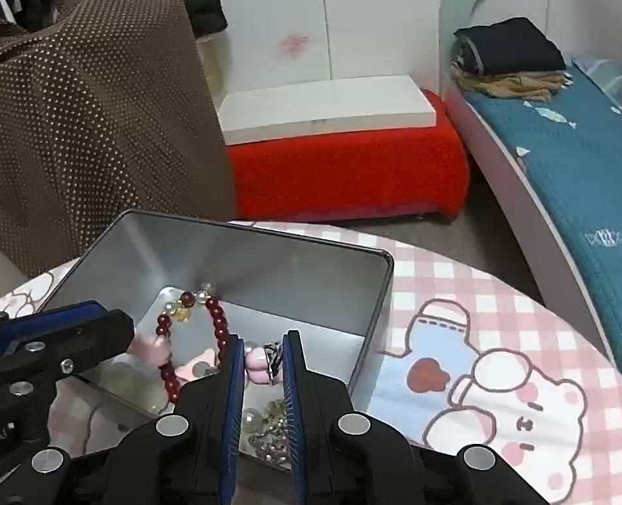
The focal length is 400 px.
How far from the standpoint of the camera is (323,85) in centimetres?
125.4

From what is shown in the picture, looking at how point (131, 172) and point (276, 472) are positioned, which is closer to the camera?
point (276, 472)

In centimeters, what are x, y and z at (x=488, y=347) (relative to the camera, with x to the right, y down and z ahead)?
(9.7, 5.0, 19.9)

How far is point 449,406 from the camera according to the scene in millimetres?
179

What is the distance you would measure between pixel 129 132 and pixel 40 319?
1.981ft

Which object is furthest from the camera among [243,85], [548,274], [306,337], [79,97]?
[243,85]

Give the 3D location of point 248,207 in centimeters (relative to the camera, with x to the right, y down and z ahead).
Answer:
(-18.7, -13.8, 120.4)

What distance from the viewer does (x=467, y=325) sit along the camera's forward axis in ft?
0.69

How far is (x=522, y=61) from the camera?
953 mm

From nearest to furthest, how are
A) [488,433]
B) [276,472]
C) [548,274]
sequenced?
[276,472], [488,433], [548,274]

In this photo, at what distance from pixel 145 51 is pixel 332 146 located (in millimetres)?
563

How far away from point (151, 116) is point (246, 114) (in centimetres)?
47.1

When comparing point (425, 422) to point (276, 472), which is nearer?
point (276, 472)

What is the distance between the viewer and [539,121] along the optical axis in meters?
0.92

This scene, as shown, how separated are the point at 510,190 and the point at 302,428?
942 mm

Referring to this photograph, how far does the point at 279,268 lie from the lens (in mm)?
191

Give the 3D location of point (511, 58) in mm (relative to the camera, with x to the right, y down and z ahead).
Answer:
(592, -545, 956)

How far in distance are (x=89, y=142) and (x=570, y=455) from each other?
699mm

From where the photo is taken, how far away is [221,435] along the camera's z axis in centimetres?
7.7

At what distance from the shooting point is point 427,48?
3.975 feet

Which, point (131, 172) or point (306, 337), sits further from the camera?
point (131, 172)

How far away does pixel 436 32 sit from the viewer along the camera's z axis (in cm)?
116.9

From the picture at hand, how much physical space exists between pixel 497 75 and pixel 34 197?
1.21 metres
